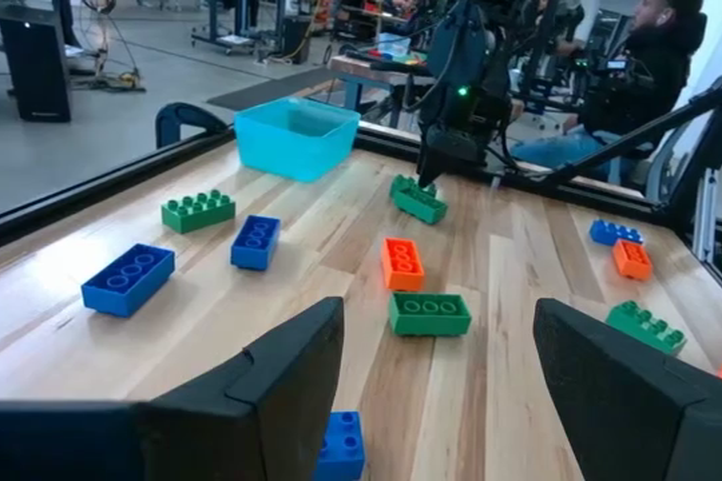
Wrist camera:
1. If the blue brick at <254, 242> and the orange block at <400, 258> swapped places, on which side of the orange block at <400, 258> would the blue brick at <254, 242> then be in the image, left or right?
right
2. Is the x-value of the blue brick at <254, 242> larger than that of the blue block at <127, 282> in the image?
yes
3. If the image were rotated 180 degrees in its own plane, which side of the orange block at <400, 258> would the blue block at <127, 282> be on, left or right?
right
